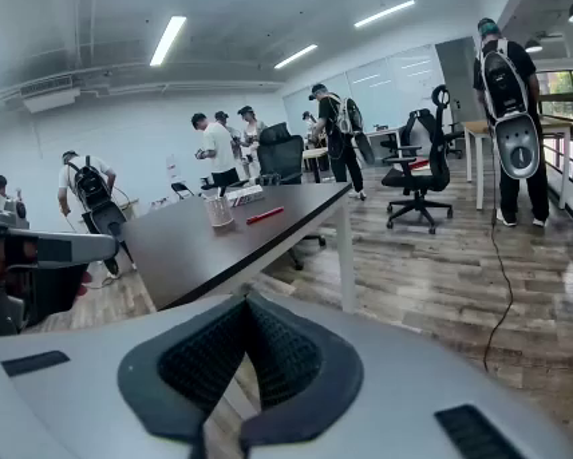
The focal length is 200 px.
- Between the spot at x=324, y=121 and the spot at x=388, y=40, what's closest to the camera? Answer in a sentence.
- The nearer one is the spot at x=324, y=121.
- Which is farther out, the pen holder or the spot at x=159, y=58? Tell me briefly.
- The spot at x=159, y=58, I'd say.
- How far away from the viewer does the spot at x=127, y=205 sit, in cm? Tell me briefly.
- Around 267 centimetres.
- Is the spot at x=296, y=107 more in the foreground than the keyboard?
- I can't answer that: there isn't a keyboard in the photo.
